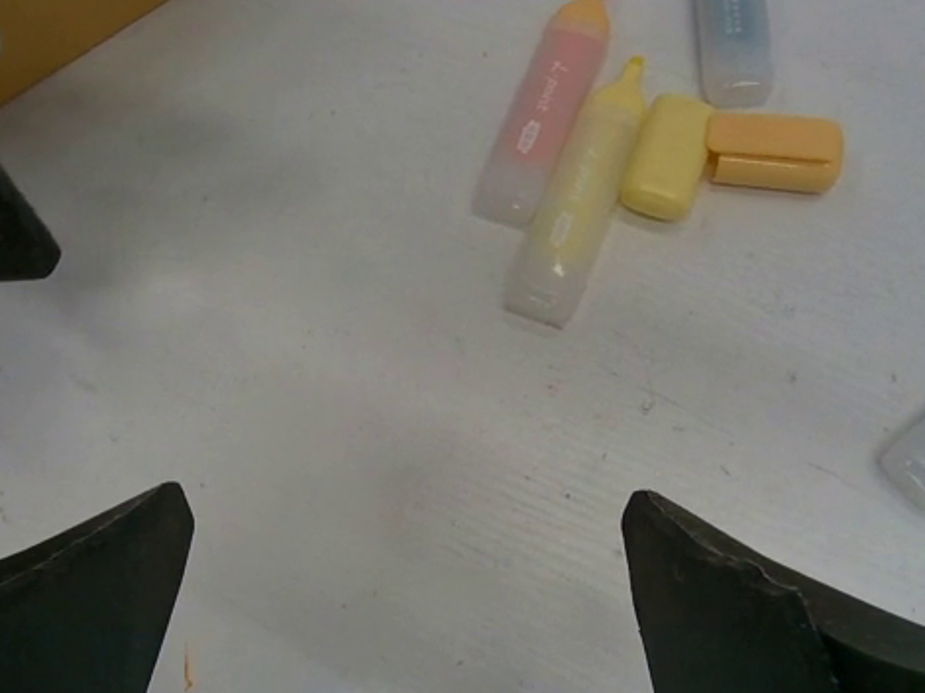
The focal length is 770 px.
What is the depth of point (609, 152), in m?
0.260
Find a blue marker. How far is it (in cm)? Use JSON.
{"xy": [731, 0], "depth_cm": 26.7}
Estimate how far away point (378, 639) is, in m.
0.243
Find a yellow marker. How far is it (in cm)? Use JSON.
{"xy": [546, 283], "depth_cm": 25.5}
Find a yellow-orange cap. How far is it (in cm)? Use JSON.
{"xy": [770, 152], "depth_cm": 24.8}
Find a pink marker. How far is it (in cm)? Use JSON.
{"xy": [568, 57], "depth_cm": 27.0}
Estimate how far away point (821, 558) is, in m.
0.231
